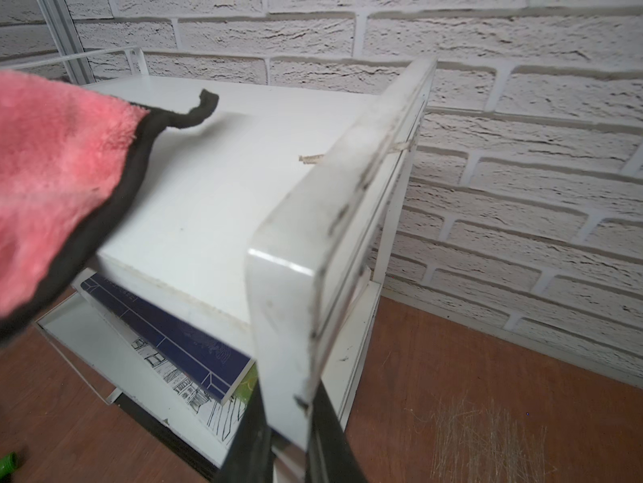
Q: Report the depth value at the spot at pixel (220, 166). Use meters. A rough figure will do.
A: 0.11 meters.
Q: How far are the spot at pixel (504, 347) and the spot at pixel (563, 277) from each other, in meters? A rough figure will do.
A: 0.13 meters.
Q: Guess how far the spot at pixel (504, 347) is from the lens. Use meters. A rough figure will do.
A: 0.46 meters.
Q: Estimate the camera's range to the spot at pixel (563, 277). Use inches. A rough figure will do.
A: 17 inches.
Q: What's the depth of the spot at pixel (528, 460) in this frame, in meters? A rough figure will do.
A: 0.35 meters.
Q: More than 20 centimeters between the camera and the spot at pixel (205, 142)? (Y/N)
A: N.
